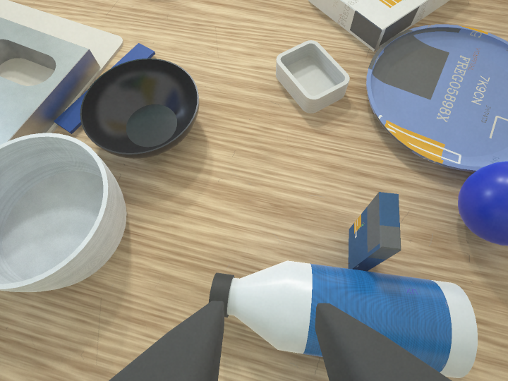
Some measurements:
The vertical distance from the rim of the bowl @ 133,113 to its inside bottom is 4 centimetres.
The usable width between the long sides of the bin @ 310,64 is 4 centimetres.
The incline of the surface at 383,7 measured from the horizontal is 0 degrees.
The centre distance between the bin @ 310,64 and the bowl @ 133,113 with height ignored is 17 centimetres.
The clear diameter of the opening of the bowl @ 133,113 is 11 centimetres.
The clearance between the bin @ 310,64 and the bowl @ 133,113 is 9 centimetres.
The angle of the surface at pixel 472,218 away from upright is 1 degree.
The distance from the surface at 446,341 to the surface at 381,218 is 8 centimetres.
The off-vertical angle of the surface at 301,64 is 90 degrees.
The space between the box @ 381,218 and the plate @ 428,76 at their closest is 9 centimetres.
